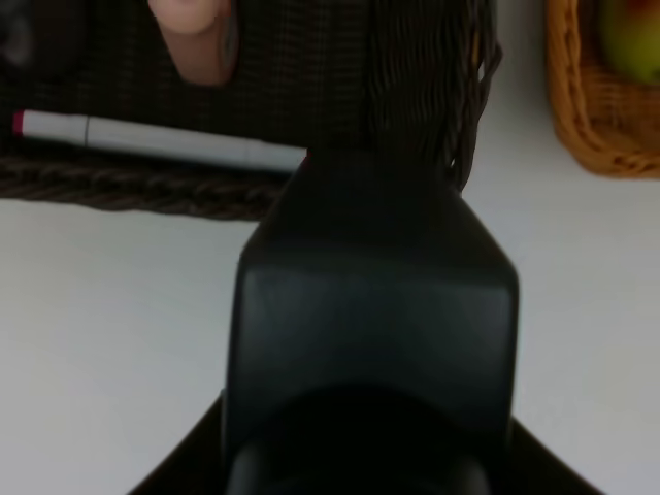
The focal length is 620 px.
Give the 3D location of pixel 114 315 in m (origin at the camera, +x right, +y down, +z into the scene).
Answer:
(-0.119, 0.034, 0.338)

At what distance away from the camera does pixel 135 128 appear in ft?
1.050

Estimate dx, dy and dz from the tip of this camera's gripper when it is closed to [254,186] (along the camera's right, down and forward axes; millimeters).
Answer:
(-37, -56, 130)

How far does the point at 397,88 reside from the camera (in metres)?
0.320

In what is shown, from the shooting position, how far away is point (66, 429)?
33.7cm

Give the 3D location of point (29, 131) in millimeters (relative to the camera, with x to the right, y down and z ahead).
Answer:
(-152, -59, 314)

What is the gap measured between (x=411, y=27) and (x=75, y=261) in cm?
21.2

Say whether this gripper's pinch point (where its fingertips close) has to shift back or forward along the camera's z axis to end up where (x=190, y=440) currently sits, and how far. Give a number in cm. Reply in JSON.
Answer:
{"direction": "back", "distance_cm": 2.9}

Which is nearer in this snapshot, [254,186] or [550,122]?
[254,186]

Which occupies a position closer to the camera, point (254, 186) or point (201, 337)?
point (254, 186)

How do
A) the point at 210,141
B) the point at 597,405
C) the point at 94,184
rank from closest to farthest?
the point at 94,184
the point at 210,141
the point at 597,405

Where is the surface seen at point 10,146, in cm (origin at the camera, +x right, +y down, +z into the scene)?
(-16.2, -5.2, 31.6)

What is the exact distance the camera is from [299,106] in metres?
0.339

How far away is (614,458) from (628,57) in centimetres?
22.6

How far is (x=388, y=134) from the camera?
326 mm

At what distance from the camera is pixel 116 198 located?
0.241 m

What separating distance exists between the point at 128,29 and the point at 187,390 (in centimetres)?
19.5

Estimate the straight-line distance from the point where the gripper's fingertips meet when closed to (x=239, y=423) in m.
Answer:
0.046

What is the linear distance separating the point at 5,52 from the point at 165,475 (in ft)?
0.997

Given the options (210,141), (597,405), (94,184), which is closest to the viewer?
(94,184)

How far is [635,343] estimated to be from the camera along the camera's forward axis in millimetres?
368

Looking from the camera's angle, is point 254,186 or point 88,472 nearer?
point 254,186

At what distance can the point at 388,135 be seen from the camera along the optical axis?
32.6 centimetres

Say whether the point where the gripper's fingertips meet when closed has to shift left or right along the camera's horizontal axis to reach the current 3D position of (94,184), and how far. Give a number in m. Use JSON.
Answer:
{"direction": "left", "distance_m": 0.097}

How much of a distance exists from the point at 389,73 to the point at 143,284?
0.172 meters

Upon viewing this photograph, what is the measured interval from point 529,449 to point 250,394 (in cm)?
4.3

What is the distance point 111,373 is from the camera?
13.34 inches
